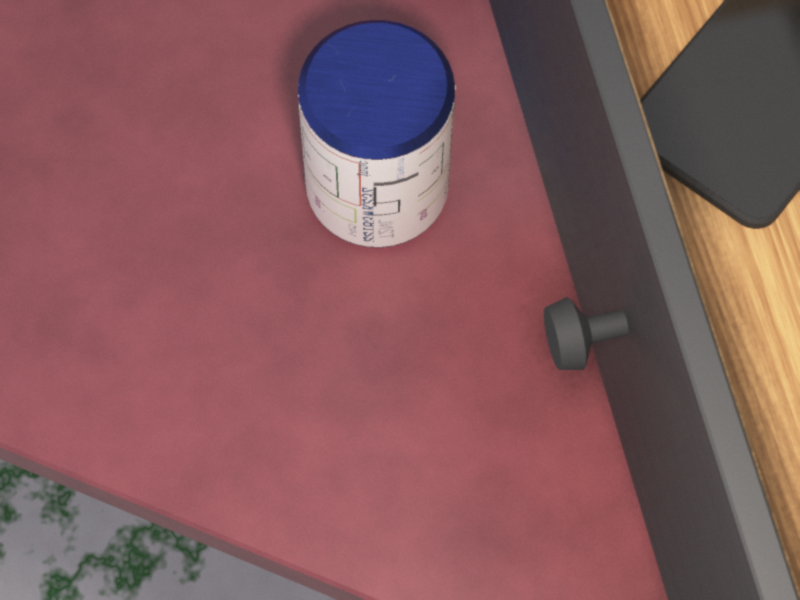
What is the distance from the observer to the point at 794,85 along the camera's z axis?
0.833m

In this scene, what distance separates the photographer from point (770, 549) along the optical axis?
24.30 inches

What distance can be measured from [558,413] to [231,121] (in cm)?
23.3

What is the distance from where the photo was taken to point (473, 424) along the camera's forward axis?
958 mm

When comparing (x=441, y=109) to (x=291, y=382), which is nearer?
(x=441, y=109)

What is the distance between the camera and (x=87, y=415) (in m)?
0.958

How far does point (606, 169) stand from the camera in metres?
0.696

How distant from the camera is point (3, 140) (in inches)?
39.96

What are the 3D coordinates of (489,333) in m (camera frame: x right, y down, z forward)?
(0.045, 0.017, 0.976)

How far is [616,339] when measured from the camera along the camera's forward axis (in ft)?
2.444

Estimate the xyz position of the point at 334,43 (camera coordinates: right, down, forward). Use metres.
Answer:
(-0.031, -0.121, 0.913)

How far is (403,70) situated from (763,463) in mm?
261

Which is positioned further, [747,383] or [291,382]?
[291,382]

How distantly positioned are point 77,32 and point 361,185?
21.4cm

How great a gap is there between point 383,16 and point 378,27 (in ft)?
0.429

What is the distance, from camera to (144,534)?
1.837 m

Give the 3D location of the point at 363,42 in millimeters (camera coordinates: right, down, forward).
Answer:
(-17, -122, 913)

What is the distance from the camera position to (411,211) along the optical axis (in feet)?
3.144

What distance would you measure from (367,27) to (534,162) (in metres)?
0.141

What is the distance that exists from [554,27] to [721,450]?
0.620 feet

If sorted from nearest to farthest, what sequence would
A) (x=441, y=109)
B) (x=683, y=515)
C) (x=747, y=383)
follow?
(x=683, y=515)
(x=747, y=383)
(x=441, y=109)

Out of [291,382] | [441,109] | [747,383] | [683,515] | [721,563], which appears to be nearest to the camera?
[721,563]

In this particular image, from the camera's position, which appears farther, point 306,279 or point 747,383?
point 306,279
